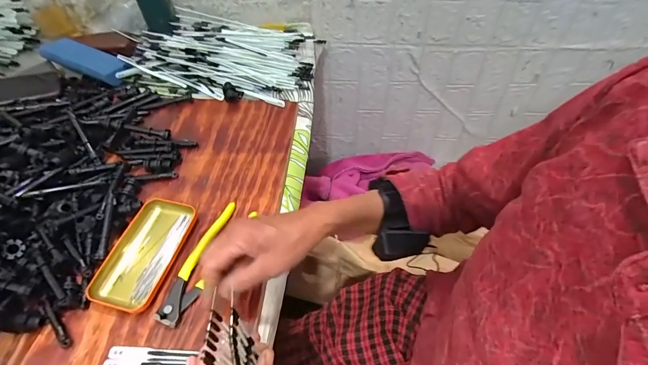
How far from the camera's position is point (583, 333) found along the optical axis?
0.587 feet

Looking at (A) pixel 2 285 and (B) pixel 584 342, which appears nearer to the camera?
(B) pixel 584 342

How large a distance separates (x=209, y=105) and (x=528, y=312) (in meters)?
0.580

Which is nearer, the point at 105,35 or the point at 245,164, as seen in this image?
the point at 245,164

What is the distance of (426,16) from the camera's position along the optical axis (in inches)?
30.67

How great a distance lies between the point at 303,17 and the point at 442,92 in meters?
0.417

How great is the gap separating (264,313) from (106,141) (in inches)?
15.08

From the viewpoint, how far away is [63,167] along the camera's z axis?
49.6 cm

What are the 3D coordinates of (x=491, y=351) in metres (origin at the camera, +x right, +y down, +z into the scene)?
(0.117, 0.118, 0.240)

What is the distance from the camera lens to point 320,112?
1.003m

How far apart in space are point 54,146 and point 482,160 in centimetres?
60.5

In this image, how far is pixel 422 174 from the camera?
0.427 meters

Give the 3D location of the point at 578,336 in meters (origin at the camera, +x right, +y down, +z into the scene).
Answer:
(0.133, 0.081, 0.180)

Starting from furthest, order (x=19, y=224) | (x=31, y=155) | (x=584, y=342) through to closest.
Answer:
(x=31, y=155) → (x=19, y=224) → (x=584, y=342)

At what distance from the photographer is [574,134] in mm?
223

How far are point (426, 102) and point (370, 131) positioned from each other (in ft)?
0.625

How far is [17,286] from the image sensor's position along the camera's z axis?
15.30 inches

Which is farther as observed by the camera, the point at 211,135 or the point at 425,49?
the point at 425,49

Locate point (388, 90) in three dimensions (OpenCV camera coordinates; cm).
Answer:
(17.7, -25.1, 93.3)

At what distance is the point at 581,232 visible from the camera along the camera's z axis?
195mm

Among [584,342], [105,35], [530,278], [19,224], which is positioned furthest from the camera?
[105,35]

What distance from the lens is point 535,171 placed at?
0.794 ft

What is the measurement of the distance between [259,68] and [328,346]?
1.664 ft
